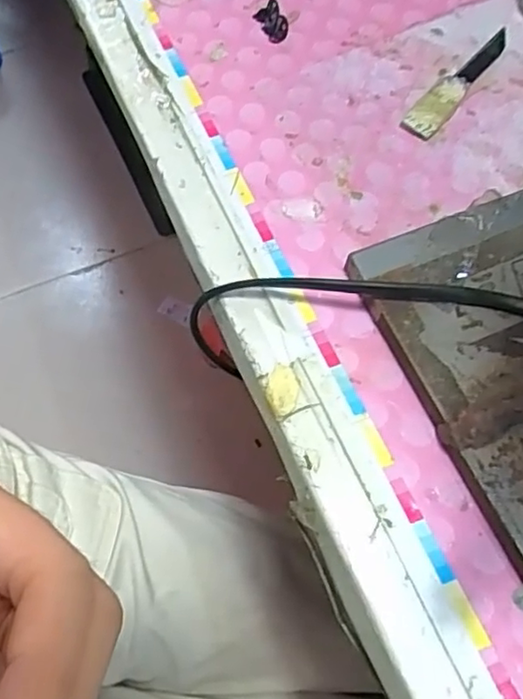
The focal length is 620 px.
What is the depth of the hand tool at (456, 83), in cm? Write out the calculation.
Edges: (505, 29), (411, 133)
Physical span across the line of sight ≈ 6.5 cm
Span in pixels = √((505 − 411)² + (133 − 29)²) = 140 px
Distance from the camera = focal length × physical span ÷ span in pixels = 620 × 6.5 ÷ 140 = 28.8 cm
